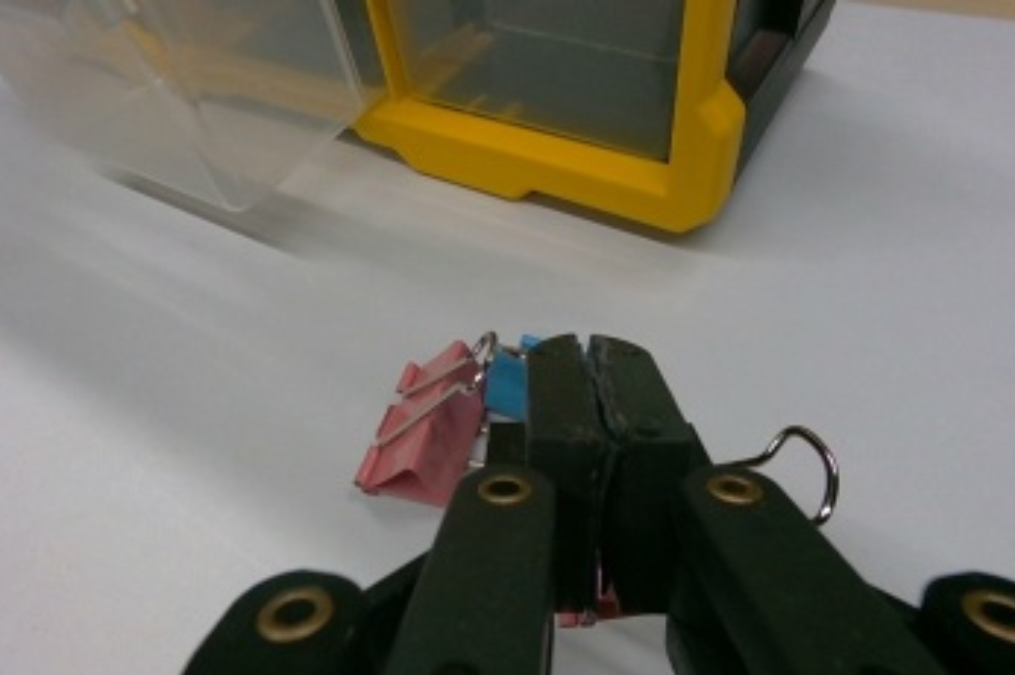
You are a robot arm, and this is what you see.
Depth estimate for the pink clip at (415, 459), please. It's roughly 6 in from the lens.
